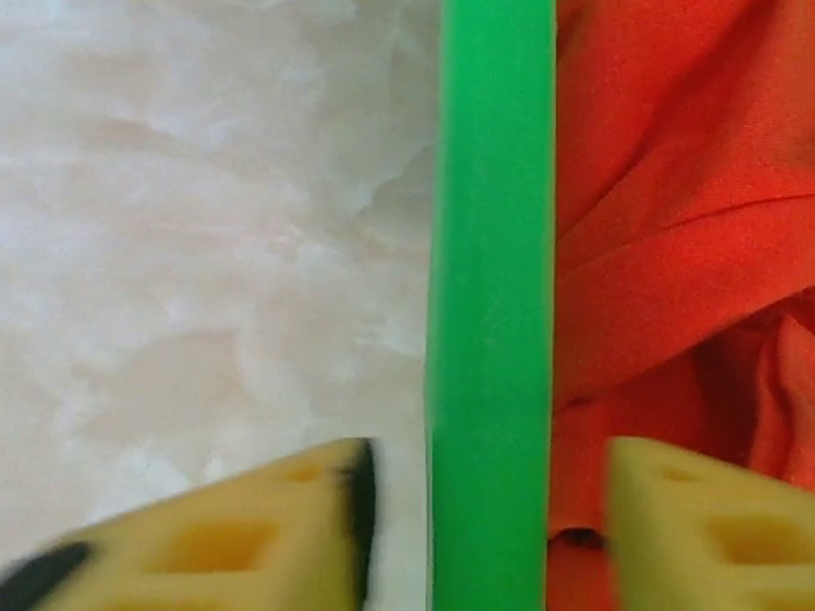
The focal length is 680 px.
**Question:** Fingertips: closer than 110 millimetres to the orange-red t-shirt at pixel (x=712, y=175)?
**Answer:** Yep.

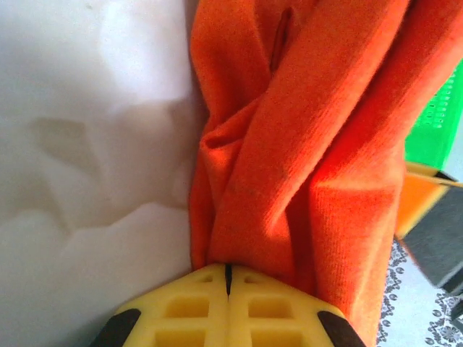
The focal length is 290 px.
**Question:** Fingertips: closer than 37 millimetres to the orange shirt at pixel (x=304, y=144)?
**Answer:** Nope.

